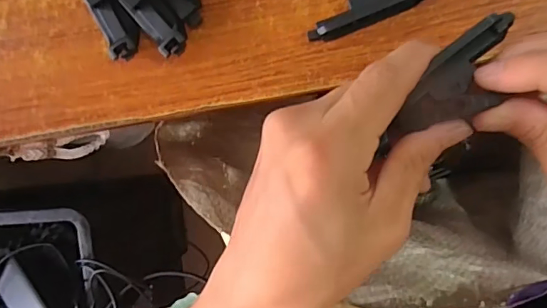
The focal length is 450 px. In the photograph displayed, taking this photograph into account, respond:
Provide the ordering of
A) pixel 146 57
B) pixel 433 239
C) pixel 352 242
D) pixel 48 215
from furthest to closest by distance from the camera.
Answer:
pixel 48 215 → pixel 433 239 → pixel 146 57 → pixel 352 242

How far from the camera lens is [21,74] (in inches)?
11.05

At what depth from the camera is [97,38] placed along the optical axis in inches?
10.68

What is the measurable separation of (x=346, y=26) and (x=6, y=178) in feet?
3.048

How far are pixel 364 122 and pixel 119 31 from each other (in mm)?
170

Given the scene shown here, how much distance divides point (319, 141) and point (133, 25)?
16.4 centimetres

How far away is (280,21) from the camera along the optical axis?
0.828ft

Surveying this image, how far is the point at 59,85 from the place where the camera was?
0.278 metres

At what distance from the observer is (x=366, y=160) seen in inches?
5.85

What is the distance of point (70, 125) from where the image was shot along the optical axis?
278mm

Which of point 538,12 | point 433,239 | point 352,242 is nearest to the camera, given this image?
point 352,242

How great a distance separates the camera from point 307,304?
6.45 inches

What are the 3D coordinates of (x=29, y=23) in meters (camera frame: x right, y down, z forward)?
(-0.136, -0.074, 0.277)

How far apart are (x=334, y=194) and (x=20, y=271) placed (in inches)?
24.12

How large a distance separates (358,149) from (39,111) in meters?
0.210

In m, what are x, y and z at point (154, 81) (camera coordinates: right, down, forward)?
(-0.066, -0.041, 0.268)

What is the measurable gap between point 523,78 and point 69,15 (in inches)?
9.51

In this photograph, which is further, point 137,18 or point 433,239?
point 433,239

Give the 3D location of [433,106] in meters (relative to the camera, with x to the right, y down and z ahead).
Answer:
(0.063, -0.018, 0.169)

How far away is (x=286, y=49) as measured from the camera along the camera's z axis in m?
0.253

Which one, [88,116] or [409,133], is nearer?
[409,133]

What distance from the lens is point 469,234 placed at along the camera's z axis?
0.332m
